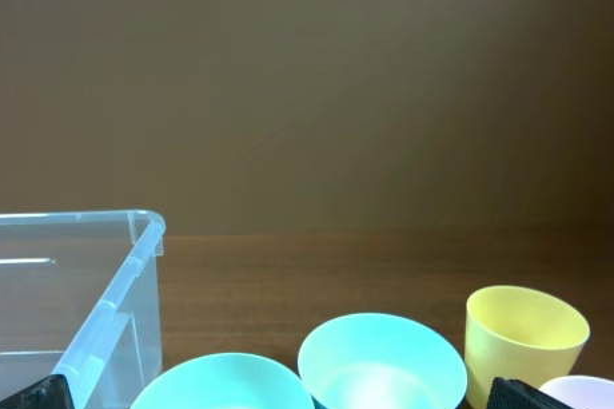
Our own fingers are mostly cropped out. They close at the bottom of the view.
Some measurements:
How far should the end effector advance along its axis to be level with the yellow cup near [527, 329]? Report lengths in cm. Leave out the unit.
Answer: 20.7
gap between jaw tips and the container near [15, 294]? Report lengths in cm. Leave out the unit.
Answer: 35.7
Tell me which way, left or right, the TCP should go for the yellow cup near [527, 329].
Answer: right
